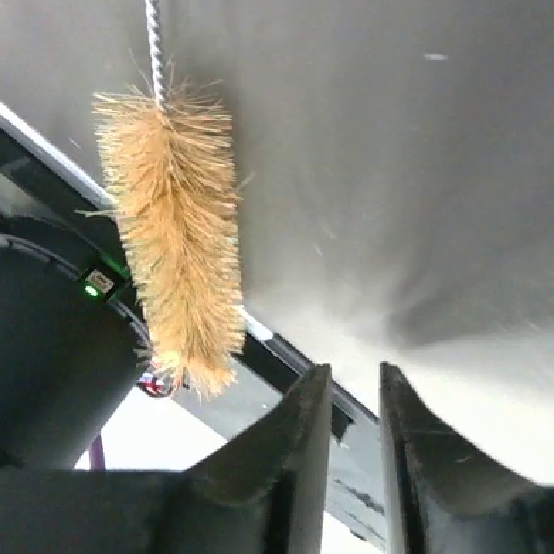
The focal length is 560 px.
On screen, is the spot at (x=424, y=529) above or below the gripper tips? below
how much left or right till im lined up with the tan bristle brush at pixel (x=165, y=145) left by 3.7 centimetres
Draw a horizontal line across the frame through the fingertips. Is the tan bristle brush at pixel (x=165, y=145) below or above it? above
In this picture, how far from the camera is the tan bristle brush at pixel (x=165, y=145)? roughly 10.8 centimetres
